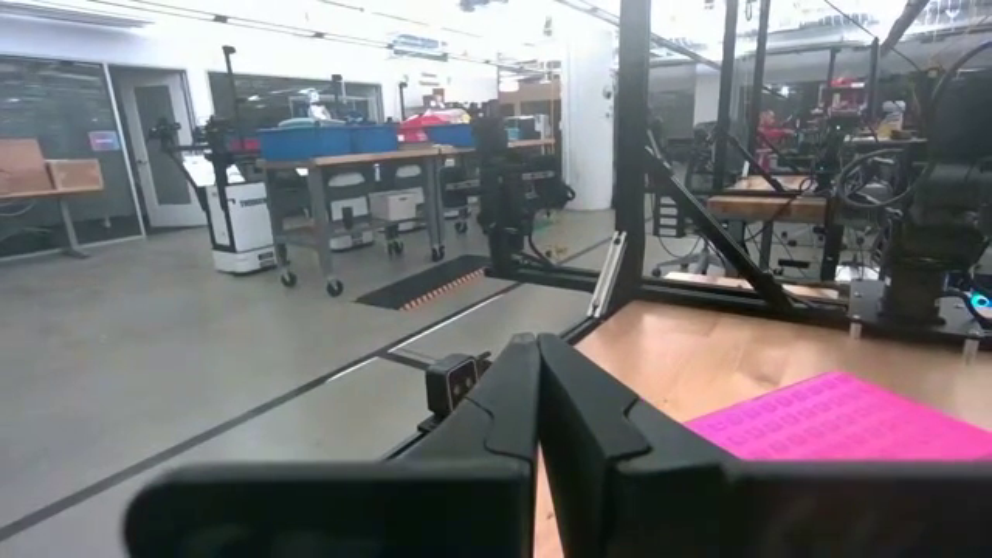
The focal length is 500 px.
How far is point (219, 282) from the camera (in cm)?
435.0
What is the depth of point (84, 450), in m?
1.99
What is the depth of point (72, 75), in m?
4.76
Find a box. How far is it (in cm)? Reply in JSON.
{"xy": [394, 206], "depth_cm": 446.7}
